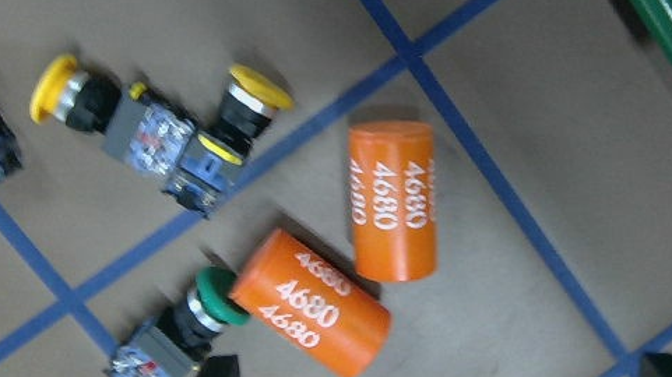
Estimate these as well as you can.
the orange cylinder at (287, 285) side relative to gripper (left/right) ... Left
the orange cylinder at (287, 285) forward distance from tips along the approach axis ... 17 cm
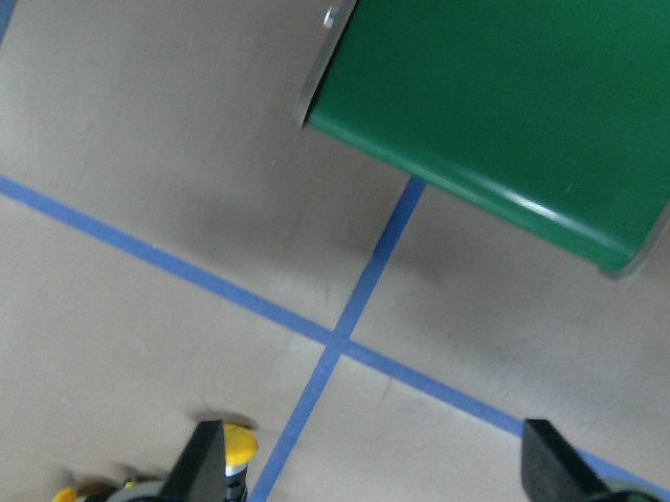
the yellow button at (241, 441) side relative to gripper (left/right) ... Left
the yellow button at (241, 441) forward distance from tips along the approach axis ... 10 cm
